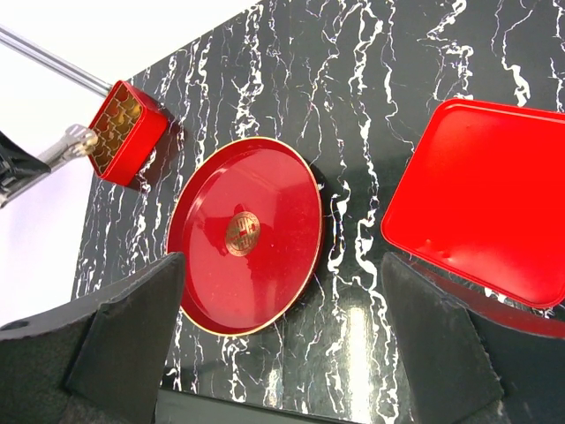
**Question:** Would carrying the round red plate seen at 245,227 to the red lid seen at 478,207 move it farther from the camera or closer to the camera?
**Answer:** closer

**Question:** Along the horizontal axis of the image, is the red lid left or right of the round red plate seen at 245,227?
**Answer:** right

